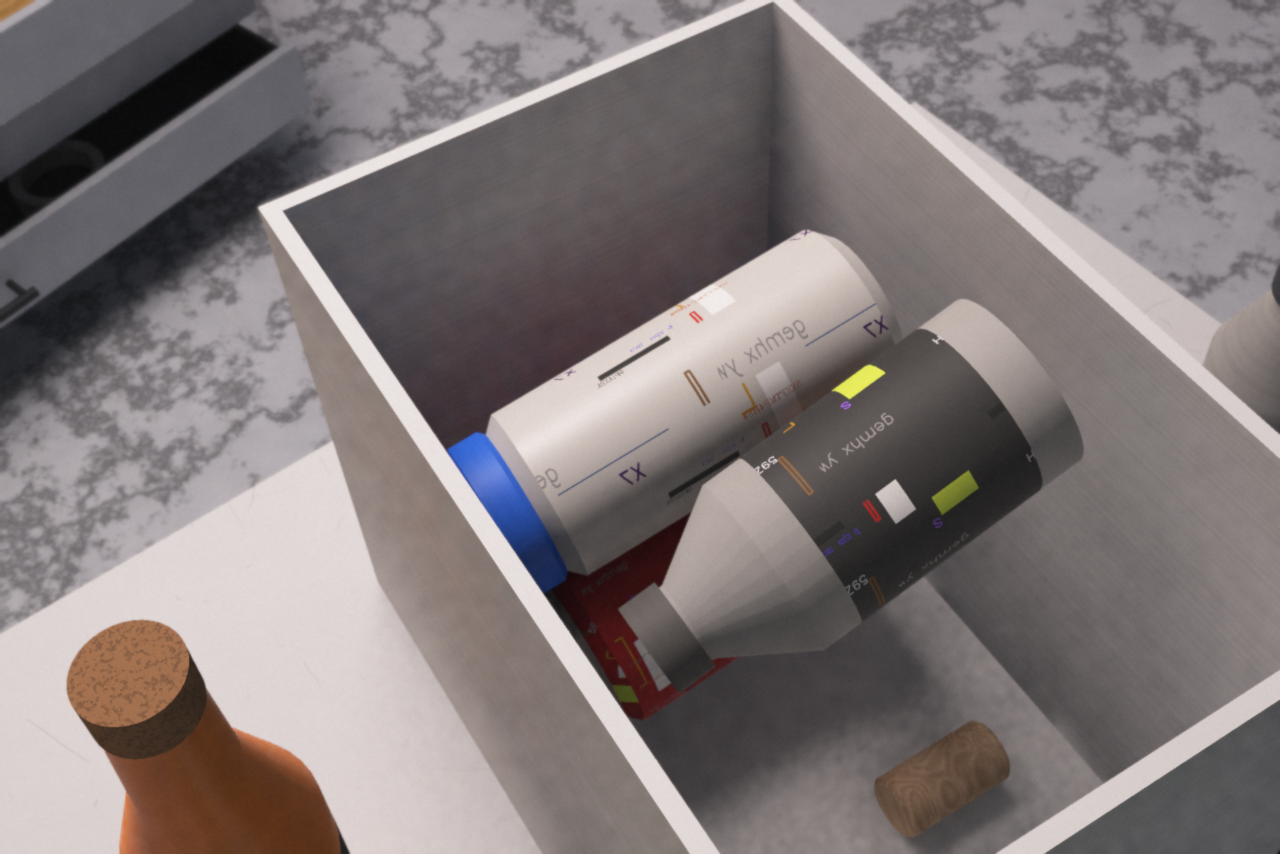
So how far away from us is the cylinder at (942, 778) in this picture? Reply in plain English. The cylinder at (942, 778) is at a depth of 58.5 cm.
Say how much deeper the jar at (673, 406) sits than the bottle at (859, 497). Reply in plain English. The offset in depth of the jar at (673, 406) relative to the bottle at (859, 497) is 6.7 cm.
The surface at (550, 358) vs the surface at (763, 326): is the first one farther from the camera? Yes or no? Yes
